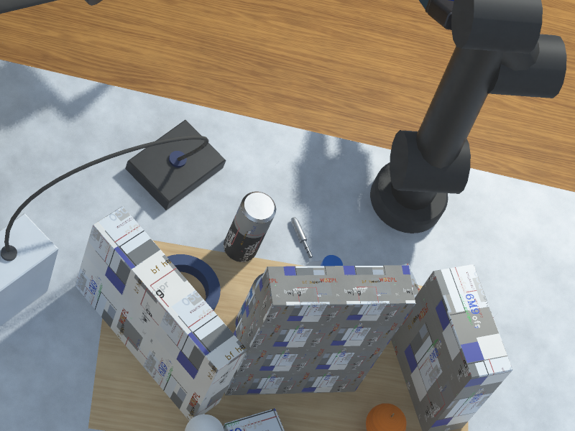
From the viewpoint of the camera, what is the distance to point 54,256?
7.830 ft

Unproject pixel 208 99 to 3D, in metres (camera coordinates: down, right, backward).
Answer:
(-0.250, -0.171, -3.665)

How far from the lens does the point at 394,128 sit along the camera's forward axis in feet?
12.29

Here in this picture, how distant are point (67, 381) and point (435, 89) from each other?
1.62 metres

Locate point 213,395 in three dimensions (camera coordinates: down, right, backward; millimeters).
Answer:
(253, -105, -2392)

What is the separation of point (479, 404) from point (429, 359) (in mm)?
97

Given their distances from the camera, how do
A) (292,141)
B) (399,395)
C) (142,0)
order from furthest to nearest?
(142,0), (292,141), (399,395)

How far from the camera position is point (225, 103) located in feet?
12.04

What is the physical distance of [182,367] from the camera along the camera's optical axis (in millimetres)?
2362

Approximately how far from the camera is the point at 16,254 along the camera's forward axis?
7.698ft

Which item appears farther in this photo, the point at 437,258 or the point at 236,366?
the point at 437,258

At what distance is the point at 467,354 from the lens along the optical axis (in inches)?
92.63

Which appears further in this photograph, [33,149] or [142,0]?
[142,0]

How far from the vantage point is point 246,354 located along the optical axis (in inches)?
92.59

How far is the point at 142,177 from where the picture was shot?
2.59m

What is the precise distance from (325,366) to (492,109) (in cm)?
153.6

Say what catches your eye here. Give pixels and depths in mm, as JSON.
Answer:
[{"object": "box", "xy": [158, 314], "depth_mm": 2332}]

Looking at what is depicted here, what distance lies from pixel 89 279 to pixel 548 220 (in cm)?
78.0
